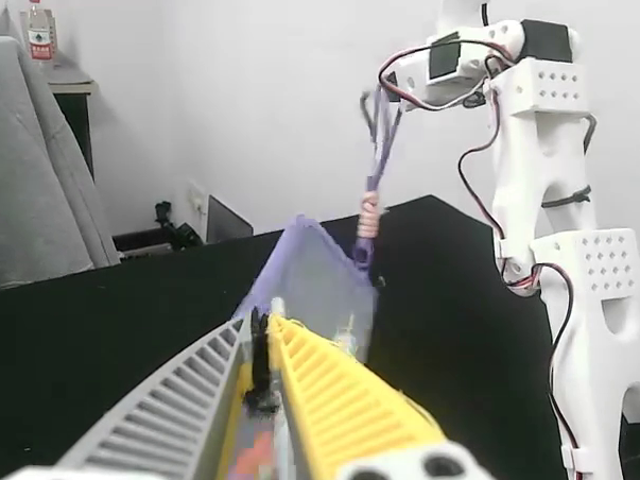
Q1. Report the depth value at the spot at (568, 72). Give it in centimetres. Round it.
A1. 35

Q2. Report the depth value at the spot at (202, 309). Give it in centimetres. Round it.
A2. 55

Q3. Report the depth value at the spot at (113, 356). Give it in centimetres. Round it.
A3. 47

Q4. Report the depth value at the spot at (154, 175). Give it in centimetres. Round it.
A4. 203

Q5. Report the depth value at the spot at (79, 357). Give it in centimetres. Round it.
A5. 46

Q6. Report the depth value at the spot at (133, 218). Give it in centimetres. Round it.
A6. 209

